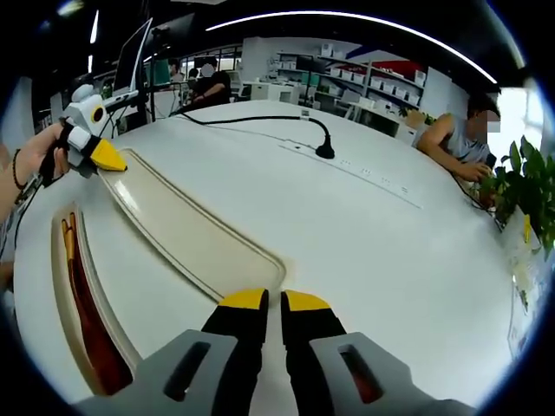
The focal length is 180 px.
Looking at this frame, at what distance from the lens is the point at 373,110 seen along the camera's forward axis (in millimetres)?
2063

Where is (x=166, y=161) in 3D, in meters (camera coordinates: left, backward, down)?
(0.178, -0.255, -0.076)

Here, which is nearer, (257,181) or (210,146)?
(257,181)

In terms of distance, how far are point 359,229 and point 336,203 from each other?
0.047m

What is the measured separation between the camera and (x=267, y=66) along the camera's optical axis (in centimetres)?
408.8

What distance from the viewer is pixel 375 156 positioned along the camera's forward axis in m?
0.394

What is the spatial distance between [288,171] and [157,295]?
228 mm

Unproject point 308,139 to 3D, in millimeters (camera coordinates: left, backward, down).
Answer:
(-76, -393, -155)

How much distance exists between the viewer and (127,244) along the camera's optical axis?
0.131 meters

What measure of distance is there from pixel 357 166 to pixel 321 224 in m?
0.196

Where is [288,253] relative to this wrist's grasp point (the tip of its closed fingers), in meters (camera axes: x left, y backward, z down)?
(0.000, -0.026, -0.016)

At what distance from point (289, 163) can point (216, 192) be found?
13.3cm

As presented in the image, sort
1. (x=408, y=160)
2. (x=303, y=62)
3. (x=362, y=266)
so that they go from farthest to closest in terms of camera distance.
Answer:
(x=303, y=62) → (x=408, y=160) → (x=362, y=266)

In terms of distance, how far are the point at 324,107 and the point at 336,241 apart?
4674 mm

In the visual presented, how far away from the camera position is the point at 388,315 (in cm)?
11.1

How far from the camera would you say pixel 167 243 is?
0.454ft

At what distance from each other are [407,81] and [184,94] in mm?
4556

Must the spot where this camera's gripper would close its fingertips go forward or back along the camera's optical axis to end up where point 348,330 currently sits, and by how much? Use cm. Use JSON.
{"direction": "back", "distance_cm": 2.4}

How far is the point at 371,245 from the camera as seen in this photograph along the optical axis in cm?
17.1

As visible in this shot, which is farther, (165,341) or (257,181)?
(257,181)

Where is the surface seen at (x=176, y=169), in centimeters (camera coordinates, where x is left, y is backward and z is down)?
(14.6, -23.9, -5.7)

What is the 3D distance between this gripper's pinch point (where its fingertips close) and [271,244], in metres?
0.042

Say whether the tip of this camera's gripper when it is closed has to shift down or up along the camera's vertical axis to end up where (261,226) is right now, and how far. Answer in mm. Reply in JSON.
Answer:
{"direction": "up", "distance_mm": 37}

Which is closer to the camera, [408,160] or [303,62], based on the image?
[408,160]

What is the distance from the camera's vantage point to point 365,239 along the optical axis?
17.7 cm

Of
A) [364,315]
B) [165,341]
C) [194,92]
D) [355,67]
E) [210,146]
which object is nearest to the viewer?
[165,341]

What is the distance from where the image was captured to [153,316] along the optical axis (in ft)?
0.301
